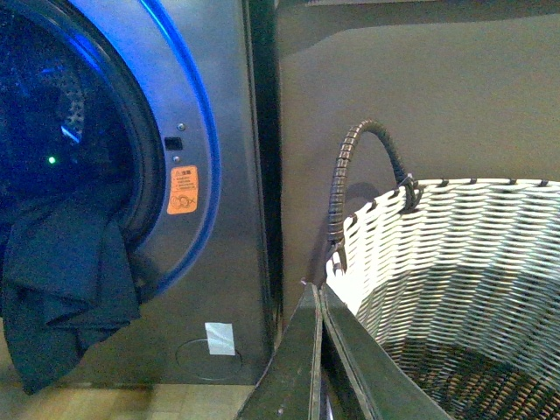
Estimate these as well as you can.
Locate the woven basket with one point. (455,236)
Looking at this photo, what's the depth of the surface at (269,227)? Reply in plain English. The depth of the surface at (269,227) is 471 millimeters.
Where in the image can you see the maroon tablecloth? This photo doesn't show any maroon tablecloth.
